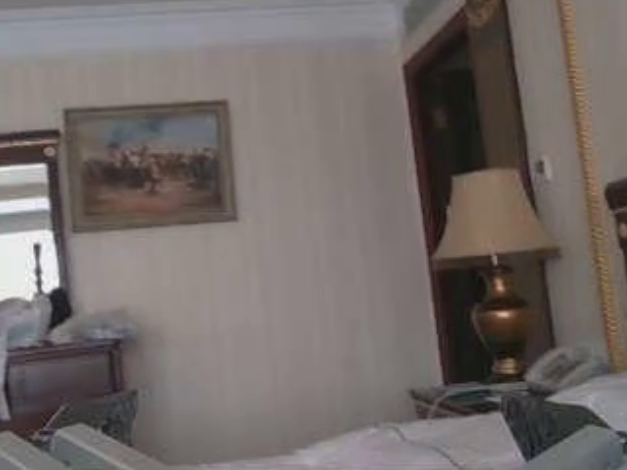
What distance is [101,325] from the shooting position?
323.4cm

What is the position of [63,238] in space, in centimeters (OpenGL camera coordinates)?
(-119.6, -1.8, -364.7)

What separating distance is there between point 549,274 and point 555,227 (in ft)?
0.621

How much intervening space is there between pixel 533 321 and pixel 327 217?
1510 mm

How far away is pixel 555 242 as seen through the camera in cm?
275.7

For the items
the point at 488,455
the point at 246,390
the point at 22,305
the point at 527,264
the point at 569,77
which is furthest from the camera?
the point at 246,390

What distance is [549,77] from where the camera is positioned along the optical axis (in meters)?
2.699

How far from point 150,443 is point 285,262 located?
1095mm

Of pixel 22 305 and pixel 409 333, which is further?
pixel 409 333

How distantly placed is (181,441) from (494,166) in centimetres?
194.7

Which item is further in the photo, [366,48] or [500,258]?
[366,48]

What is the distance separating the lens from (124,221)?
373.9 cm

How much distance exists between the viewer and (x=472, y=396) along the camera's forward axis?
243.7cm

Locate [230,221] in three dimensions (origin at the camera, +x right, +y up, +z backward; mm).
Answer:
(-416, 70, -3857)

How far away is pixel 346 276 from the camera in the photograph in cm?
394.8

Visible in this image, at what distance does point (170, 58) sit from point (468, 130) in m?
1.535

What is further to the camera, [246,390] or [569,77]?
[246,390]

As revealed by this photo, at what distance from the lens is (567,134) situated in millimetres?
2618

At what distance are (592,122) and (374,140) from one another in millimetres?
1688

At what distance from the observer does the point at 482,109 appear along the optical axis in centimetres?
318.9

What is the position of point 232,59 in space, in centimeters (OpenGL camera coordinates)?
(-41.6, 90.1, -394.6)

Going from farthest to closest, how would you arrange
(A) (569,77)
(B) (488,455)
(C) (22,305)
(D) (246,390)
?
1. (D) (246,390)
2. (C) (22,305)
3. (A) (569,77)
4. (B) (488,455)

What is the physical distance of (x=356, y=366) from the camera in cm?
390.8
